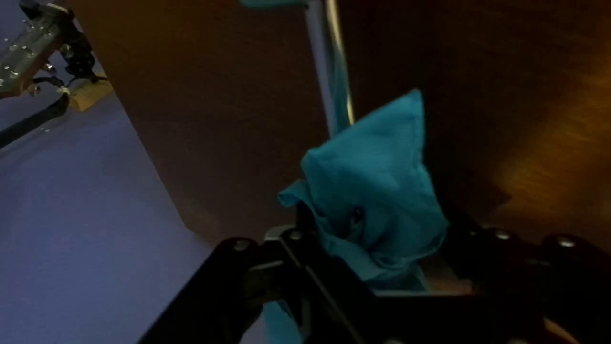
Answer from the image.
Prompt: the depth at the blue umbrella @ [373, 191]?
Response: 5.1 inches

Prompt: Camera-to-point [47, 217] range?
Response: 18.5 inches

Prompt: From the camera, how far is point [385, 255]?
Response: 5.5 inches

